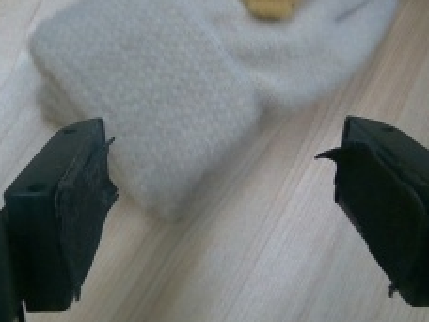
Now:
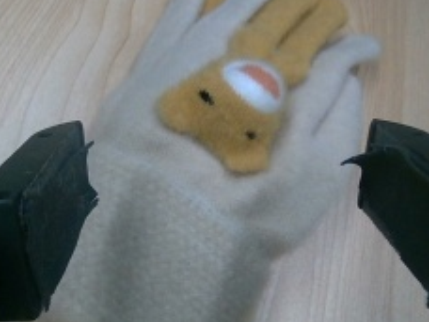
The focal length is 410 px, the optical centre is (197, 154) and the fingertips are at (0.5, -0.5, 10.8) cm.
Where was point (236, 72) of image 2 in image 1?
out of view
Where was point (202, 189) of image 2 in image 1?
[218, 27]
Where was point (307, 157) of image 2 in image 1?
[325, 33]
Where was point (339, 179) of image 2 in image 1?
[346, 67]
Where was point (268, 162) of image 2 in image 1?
[288, 16]
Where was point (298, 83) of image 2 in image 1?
out of view
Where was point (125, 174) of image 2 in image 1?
out of view
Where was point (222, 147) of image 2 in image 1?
out of view
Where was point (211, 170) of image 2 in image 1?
[232, 10]
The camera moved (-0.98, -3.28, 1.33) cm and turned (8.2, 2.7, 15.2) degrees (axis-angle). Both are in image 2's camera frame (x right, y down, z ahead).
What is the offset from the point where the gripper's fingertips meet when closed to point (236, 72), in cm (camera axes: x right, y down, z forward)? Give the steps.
Same point in image 1: out of view, so can't triangulate
Depth ~ 13.2 cm
Right of the camera = (x - centre x) * depth / focal length = (236 - 197) * 13.2 / 410 = 1.3 cm
Down from the camera = (y - centre y) * depth / focal length = (72 - 154) * 13.2 / 410 = -2.6 cm
Offset = (right, down, depth) - fingertips = (1.3, -2.6, 13.2) - (0.5, -0.5, 10.8) = (0.8, -2.1, 2.4) cm
Is that point where the fingertips would close? no
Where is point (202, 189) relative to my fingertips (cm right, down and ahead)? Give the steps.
Same point in image 1: (218, 27)
Lens distortion: small
Without the rotation = (218, 27) rotated by (-8.2, -2.7, -15.2) degrees = (173, 90)
Disparity in y = 90 - 189 = -99 px
Pixels from centre = 90 - 154 = -64 px
Depth = (focal length * move down - pixels from centre * move ahead) / disparity = (410 * (-3.28) - (-64) * 1.33) / (-99) = (-1344.8 - (-85.12)) / (-99) = -1259.68 / (-99) = 12.7 cm
Right of the camera = (x - centre x) * depth / focal length = (202 - 197) * 12.7 / 410 = 0.2 cm
Down from the camera = (y - centre y) * depth / focal length = (189 - 154) * 12.7 / 410 = 1.1 cm
Offset = (right, down, depth) - fingertips = (0.2, 1.1, 12.7) - (0.5, -0.5, 10.8) = (-0.3, 1.6, 1.9) cm
Is that point where the fingertips would close? no
